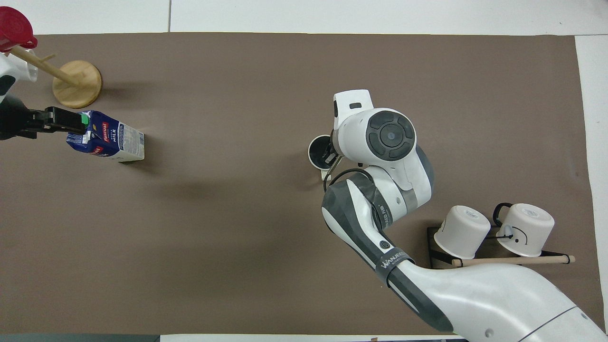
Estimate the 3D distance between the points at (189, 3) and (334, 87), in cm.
47.1
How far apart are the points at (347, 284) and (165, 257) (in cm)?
46.8
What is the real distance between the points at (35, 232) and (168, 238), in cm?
34.7
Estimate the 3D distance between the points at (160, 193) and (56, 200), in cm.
27.3
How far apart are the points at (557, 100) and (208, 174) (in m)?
0.957
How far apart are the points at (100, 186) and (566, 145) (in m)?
1.228
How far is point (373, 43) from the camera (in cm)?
89.0
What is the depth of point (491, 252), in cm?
83.8
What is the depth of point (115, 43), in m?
0.895
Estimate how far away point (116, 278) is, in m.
0.815
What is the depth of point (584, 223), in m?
0.843
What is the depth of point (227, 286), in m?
0.820
